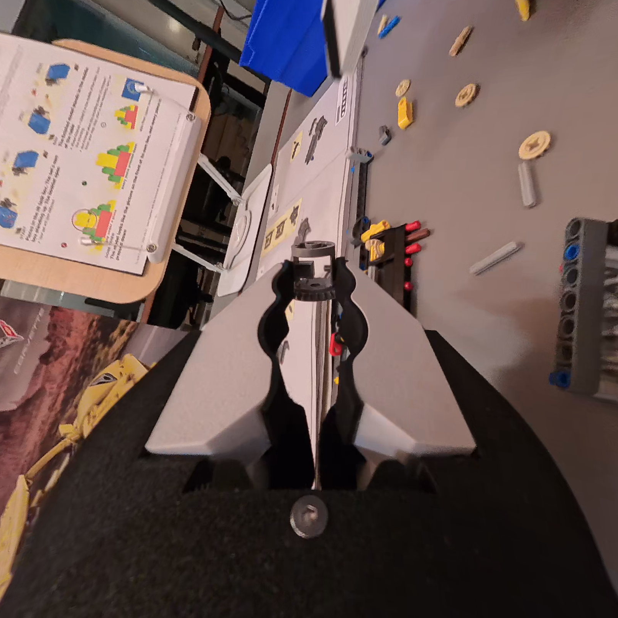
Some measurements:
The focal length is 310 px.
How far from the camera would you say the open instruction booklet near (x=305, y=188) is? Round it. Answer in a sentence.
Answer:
The camera is separated from the open instruction booklet near (x=305, y=188) by 36 cm.
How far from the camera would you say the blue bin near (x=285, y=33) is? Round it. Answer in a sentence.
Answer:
The camera is separated from the blue bin near (x=285, y=33) by 35 cm.
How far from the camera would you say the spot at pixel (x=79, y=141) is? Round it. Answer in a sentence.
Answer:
The camera is separated from the spot at pixel (x=79, y=141) by 41 cm.
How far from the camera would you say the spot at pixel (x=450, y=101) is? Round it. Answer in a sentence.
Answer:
The camera is separated from the spot at pixel (x=450, y=101) by 20 cm.
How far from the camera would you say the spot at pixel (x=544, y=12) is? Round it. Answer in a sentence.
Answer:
The camera is separated from the spot at pixel (x=544, y=12) by 15 cm.
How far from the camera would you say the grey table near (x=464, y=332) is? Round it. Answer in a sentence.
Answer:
The camera is separated from the grey table near (x=464, y=332) by 15 cm.
